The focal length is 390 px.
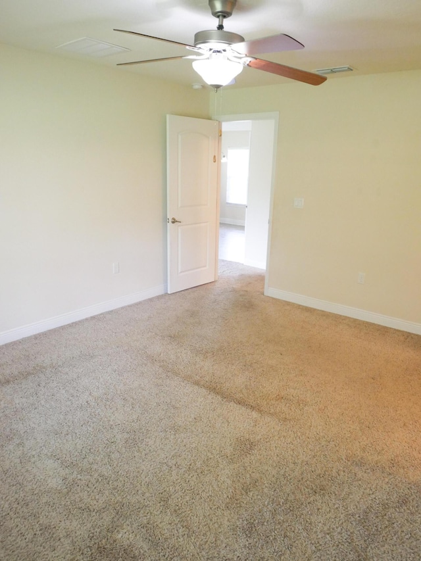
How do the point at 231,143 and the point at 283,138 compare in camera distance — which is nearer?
the point at 283,138

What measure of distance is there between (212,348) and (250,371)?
1.63ft

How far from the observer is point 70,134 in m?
3.63

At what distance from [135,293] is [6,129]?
7.06 ft

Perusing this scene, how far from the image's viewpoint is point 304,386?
9.71 feet

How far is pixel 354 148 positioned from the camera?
400cm

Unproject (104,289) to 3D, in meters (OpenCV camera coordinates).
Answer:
(-1.17, 0.10, 4.30)

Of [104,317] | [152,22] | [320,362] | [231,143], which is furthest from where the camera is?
[231,143]

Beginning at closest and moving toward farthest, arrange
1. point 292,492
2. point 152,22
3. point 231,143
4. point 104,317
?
point 292,492
point 152,22
point 104,317
point 231,143

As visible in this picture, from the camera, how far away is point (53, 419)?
2.51 meters

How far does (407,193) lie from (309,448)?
106 inches

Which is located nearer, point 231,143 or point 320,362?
point 320,362

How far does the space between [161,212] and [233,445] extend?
3094 millimetres

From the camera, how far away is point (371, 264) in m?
4.11

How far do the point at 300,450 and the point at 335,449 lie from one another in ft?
0.69

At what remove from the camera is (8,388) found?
112 inches

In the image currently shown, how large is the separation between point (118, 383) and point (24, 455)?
0.84 m

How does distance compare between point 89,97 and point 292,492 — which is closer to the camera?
point 292,492

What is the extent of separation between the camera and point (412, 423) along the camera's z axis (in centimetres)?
255

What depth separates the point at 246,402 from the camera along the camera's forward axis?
2742 millimetres

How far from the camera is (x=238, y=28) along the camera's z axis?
8.36ft

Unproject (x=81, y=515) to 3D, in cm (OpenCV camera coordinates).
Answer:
(-61, 111, 184)

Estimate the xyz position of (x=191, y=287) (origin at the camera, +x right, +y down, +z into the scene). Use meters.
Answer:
(-0.26, 0.09, 5.17)
